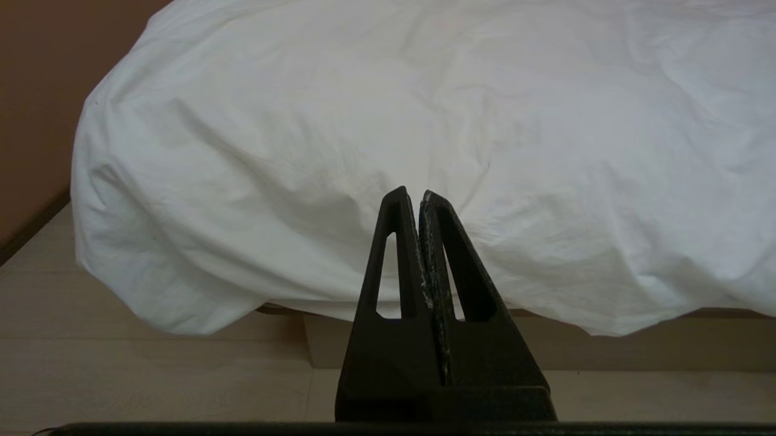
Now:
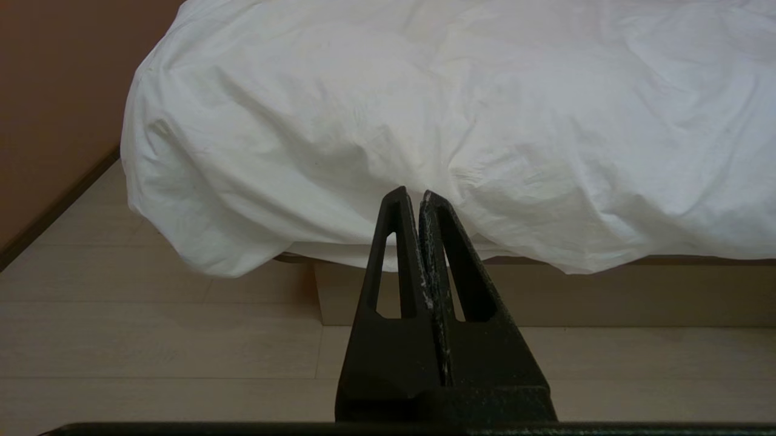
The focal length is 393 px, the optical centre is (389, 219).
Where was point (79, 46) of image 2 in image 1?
[56, 55]
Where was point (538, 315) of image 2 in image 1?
[550, 357]
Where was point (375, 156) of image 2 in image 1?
[368, 208]
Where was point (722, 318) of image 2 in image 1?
[753, 362]
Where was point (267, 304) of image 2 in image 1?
[252, 343]
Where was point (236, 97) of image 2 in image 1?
[201, 135]
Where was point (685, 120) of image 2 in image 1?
[739, 163]
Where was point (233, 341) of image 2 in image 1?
[214, 387]
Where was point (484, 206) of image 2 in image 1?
[498, 266]
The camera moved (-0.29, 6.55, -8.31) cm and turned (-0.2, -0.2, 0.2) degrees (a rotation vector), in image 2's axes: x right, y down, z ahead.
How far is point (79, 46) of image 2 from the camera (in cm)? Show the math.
In image 1: (56, 55)
Lens distortion: small
Corrected for the turn = (56, 55) rotated by (0.2, 0.2, -0.2) degrees = (57, 55)
Shift in x = 57 - 79 = -22 px
Pixels from centre = 57 - 389 = -332 px
Depth = (focal length × move right - pixels from centre × move ahead) / shift = (393 × (-0.29) - (-332) × (-8.31)) / (-22) = (-113.97 - 2758.92) / (-22) = -2872.89 / (-22) = 130.6 cm
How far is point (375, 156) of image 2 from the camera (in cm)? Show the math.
In image 1: (368, 208)
Lens distortion: small
Corrected for the turn = (368, 208) rotated by (0.2, 0.2, -0.2) degrees = (369, 207)
Shift in y = 207 - 156 = 51 px
Pixels from centre = 207 - 219 = -12 px
Depth = (focal length × move down - pixels from centre × move ahead) / shift = (393 × 6.55 - (-12) × (-8.31)) / 51 = (2574.15 - 99.72) / 51 = 2474.43 / 51 = 48.5 cm
